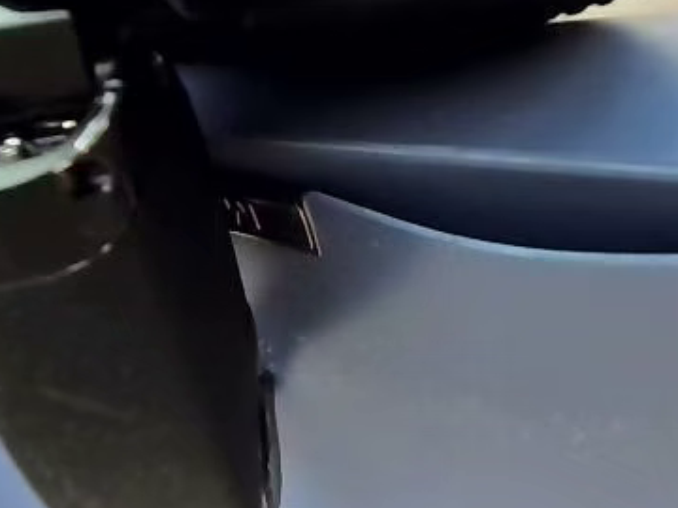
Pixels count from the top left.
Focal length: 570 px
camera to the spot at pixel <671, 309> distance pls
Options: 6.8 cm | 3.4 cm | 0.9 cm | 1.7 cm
6.8 cm
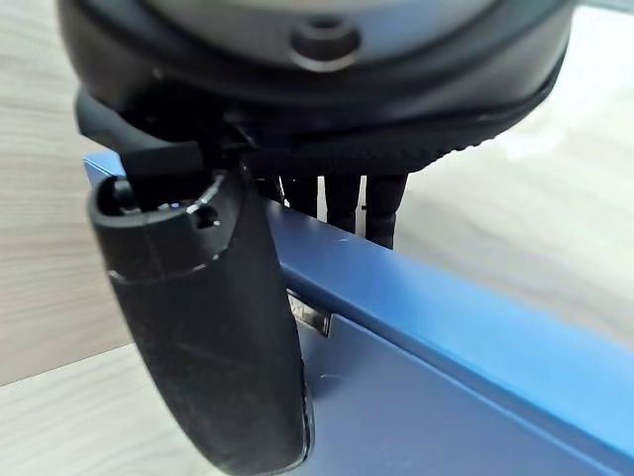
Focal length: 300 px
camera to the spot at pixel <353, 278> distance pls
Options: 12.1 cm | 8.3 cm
8.3 cm
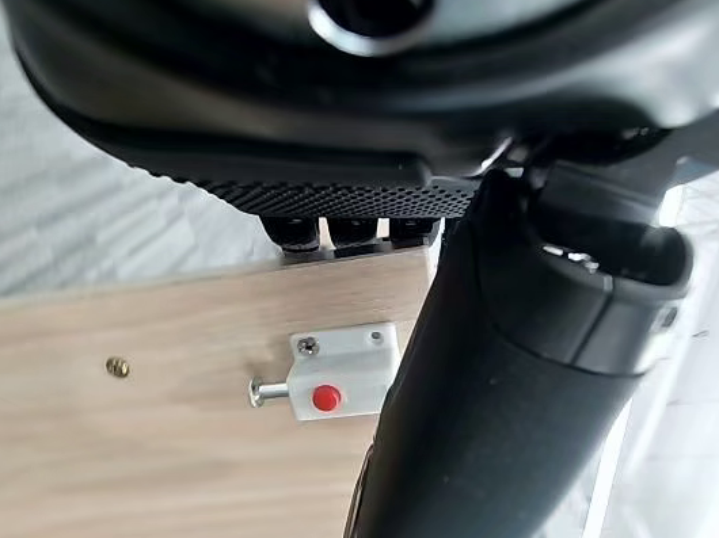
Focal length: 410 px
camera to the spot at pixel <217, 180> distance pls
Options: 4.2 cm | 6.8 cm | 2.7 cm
6.8 cm
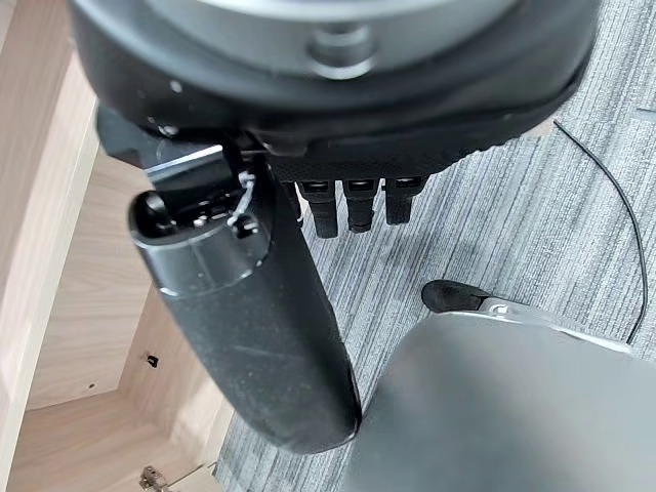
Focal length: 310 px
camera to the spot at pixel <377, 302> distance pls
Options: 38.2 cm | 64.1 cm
64.1 cm
